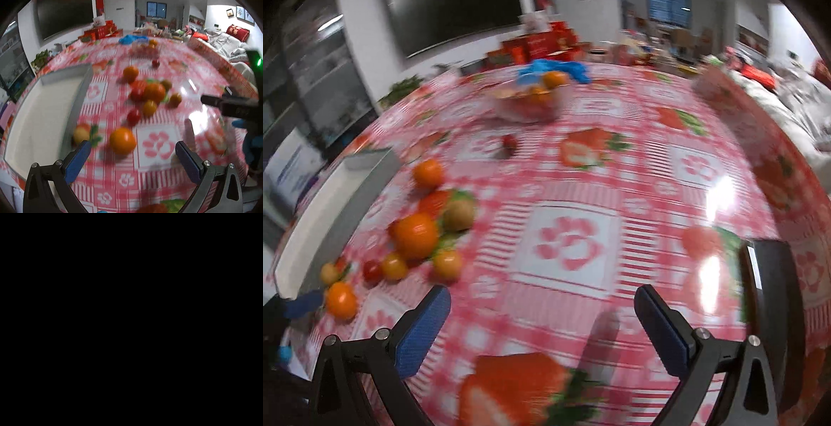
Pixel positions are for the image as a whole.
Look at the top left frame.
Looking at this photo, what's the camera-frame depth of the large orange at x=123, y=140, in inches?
4.6 in
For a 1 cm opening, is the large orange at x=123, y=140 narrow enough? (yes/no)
no
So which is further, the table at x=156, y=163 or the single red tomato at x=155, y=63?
the single red tomato
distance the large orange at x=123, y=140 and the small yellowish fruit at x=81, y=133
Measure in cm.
6.6 cm
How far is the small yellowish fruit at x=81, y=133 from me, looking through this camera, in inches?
5.2 in
